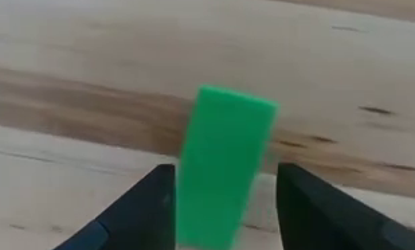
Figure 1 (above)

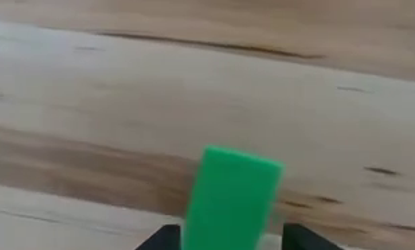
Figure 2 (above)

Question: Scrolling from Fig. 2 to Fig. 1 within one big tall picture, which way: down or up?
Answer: down

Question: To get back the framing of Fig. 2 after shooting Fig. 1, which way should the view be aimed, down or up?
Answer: up

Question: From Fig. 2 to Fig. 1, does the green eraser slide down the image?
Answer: no

